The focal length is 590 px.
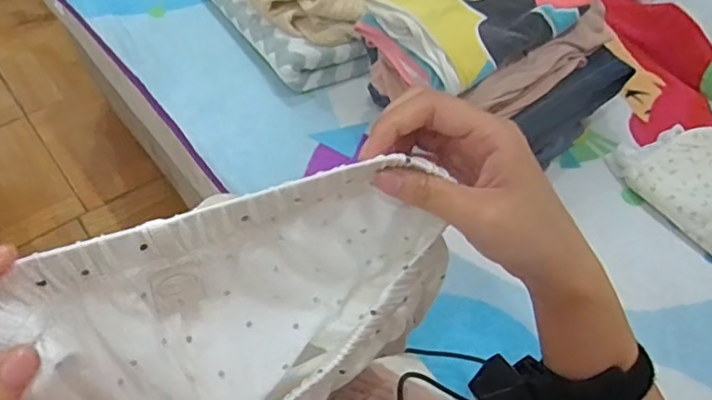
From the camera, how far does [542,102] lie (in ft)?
2.482

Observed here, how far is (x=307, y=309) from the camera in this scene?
33.8cm

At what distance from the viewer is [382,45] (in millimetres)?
733

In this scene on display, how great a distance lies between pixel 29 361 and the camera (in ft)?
0.745

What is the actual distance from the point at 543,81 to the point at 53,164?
118.9cm

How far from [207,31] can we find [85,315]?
80.7 centimetres

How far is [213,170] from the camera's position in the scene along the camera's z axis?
2.724 ft

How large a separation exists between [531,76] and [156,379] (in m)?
0.577

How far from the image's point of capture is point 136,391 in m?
0.292

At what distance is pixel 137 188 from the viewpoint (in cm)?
138.3

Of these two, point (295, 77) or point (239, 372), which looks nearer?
point (239, 372)

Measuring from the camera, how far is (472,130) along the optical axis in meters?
0.289

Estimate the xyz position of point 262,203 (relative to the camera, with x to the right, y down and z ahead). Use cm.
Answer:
(-4.2, 0.2, 27.0)

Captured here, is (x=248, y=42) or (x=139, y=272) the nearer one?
(x=139, y=272)

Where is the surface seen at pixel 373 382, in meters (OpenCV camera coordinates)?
(0.016, 0.160, 0.504)

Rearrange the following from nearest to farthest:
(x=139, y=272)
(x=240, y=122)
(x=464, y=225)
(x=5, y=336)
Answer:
(x=5, y=336) → (x=139, y=272) → (x=464, y=225) → (x=240, y=122)

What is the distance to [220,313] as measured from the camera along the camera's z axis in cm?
31.0

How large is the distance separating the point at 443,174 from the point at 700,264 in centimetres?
53.6

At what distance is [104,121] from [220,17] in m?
0.674

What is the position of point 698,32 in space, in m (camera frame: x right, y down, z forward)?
(0.499, -0.241, 0.863)

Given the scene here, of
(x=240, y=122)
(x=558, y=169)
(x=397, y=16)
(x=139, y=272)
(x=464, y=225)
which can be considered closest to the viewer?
(x=139, y=272)

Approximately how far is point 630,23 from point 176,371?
951 mm

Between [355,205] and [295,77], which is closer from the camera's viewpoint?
[355,205]
